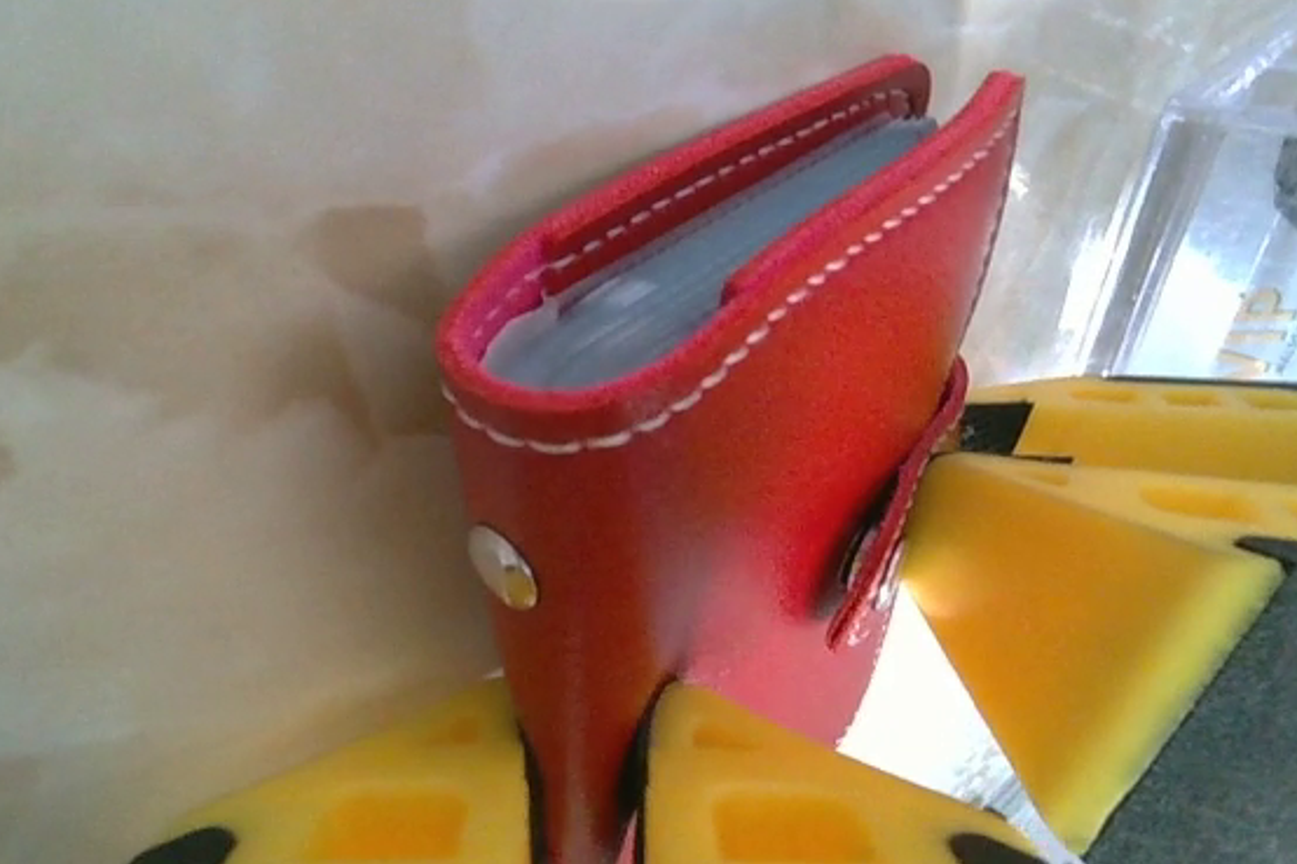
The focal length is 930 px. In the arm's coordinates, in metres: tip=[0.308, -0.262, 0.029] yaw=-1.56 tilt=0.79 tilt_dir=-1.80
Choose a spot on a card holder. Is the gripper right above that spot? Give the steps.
Card holder: at (740, 462)
Going straight down, the gripper lands at: (503, 655)
Error right in the picture ≈ 0.009 m
Error up in the picture ≈ 0.034 m
Picture right, in the arm's axes = (cos(yaw), sin(yaw)) = (cos(-1.56), sin(-1.56)) = (0.011, -1.000)
Picture up, in the arm's axes = (-sin(yaw), cos(yaw)) = (1.000, 0.011)
Move = error right · picture right + error up · picture up = 0.009 · (0.011, -1.000) + 0.034 · (1.000, 0.011) = (0.034, -0.009) m
New position = tip + move = (0.308, -0.262) + (0.034, -0.009) = (0.342, -0.271) m
Length of the move = √(0.034² + (-0.009)²) = 0.035 m
Lined up (within 0.02 m)? 0.035 ≥ 0.02, so no
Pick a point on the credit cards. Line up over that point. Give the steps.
Credit cards: at (670, 284)
Going straight down, the gripper lands at: (503, 655)
Error right in the picture ≈ 0.010 m
Error up in the picture ≈ 0.046 m
Picture right, in the arm's axes = (cos(yaw), sin(yaw)) = (cos(-1.56), sin(-1.56)) = (0.011, -1.000)
Picture up, in the arm's axes = (-sin(yaw), cos(yaw)) = (1.000, 0.011)
Move = error right · picture right + error up · picture up = 0.010 · (0.011, -1.000) + 0.046 · (1.000, 0.011) = (0.046, -0.009) m
New position = tip + move = (0.308, -0.262) + (0.046, -0.009) = (0.354, -0.271) m
Length of the move = √(0.046² + (-0.009)²) = 0.047 m
Lined up already (within 0.02 m)? 0.047 ≥ 0.02, so no
